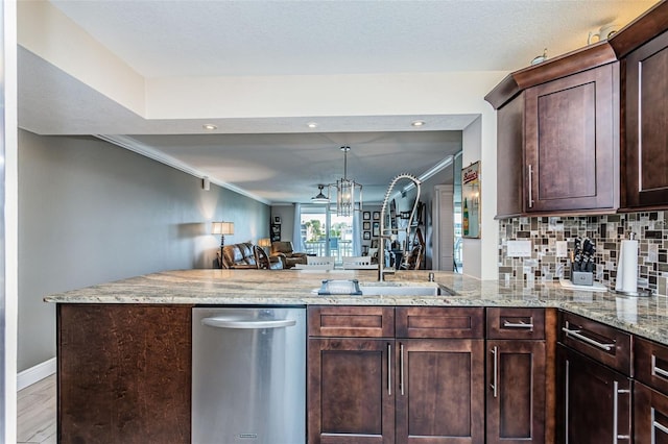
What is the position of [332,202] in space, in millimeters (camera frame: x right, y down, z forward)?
(-43, -528, 9750)

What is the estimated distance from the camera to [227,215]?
25.7 feet

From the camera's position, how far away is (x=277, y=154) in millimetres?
5016

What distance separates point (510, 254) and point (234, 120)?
7.22 ft

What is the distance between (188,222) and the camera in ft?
19.2

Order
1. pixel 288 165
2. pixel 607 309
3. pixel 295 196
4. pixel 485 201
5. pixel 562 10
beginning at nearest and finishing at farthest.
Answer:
pixel 607 309, pixel 562 10, pixel 485 201, pixel 288 165, pixel 295 196

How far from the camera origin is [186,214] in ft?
19.0

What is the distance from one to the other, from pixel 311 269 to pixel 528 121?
2.13 m

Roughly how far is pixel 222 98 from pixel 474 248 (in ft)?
7.08

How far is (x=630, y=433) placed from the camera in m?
1.28

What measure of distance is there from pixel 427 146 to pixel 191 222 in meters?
3.97

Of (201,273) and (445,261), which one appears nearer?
(201,273)

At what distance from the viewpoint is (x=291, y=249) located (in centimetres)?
1128

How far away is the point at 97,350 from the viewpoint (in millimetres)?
1905

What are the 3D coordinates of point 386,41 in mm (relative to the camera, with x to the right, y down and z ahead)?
(311, -1069, 2105)

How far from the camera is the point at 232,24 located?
1.94 metres

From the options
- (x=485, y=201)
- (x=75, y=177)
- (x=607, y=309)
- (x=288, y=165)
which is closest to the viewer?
(x=607, y=309)

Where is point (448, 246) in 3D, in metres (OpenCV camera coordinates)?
(2.03, 0.44, 6.33)

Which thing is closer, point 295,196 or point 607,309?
point 607,309

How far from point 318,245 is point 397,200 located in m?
3.74

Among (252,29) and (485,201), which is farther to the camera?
(485,201)

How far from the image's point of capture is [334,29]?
1.99 metres

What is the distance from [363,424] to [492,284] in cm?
119
